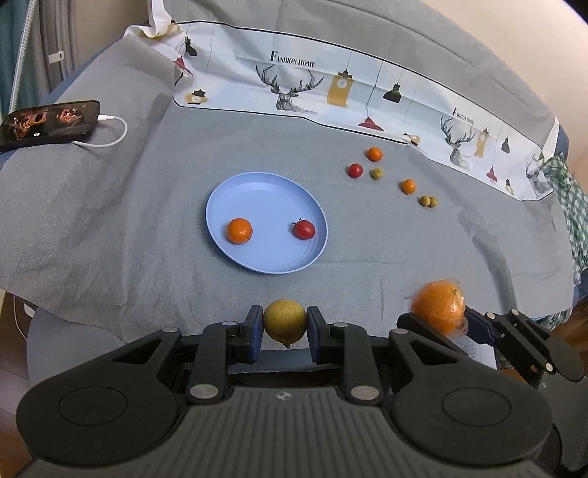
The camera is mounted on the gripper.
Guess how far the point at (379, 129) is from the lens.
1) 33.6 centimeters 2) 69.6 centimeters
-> 2
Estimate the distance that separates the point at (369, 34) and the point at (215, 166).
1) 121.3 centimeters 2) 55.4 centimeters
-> 2
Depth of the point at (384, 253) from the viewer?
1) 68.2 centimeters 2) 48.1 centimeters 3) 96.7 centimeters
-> 2
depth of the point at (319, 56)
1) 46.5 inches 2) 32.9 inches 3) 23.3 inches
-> 3
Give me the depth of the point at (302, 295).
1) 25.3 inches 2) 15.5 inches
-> 2
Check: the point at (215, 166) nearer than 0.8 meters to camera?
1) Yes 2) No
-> 1
